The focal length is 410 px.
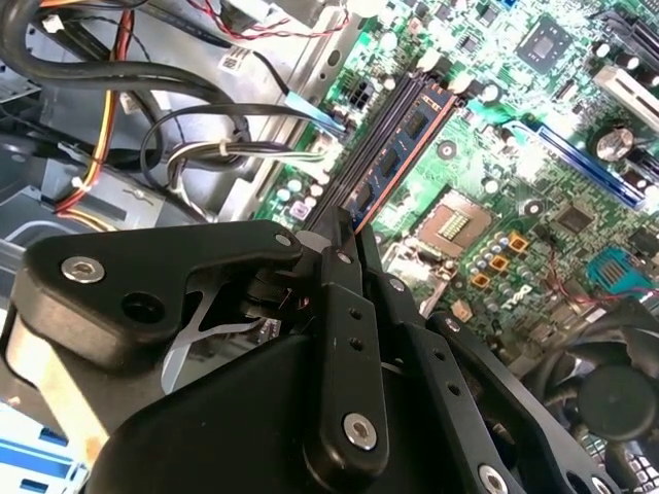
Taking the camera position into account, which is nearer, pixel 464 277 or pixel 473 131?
pixel 473 131

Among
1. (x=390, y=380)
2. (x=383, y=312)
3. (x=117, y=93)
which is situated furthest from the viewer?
(x=117, y=93)

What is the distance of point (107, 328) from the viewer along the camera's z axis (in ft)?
0.204

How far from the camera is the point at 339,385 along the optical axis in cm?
6.9

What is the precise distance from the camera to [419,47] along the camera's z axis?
0.710 ft

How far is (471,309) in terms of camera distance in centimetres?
31.3

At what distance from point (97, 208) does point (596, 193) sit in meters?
0.304

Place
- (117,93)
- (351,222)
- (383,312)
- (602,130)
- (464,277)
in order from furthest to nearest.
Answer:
(464,277), (602,130), (117,93), (351,222), (383,312)

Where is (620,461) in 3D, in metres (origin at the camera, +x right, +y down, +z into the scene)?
(0.153, 0.113, 0.211)

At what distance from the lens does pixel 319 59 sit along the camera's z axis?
0.753ft

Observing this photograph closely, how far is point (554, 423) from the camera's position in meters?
0.090

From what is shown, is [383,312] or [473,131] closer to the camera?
[383,312]

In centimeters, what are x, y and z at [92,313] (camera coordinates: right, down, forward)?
(-3.6, 1.0, 6.2)

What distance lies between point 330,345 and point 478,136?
20.5 cm

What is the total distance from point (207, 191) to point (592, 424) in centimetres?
27.5

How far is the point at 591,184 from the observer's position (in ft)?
0.847

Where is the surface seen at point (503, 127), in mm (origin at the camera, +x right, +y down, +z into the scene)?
(101, -69, 235)

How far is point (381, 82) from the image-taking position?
8.84 inches

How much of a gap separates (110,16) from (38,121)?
0.075m

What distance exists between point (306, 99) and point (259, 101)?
0.028 metres

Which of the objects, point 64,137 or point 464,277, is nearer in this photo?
point 64,137

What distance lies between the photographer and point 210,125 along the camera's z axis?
25.4cm

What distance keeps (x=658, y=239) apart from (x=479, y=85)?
0.543 ft
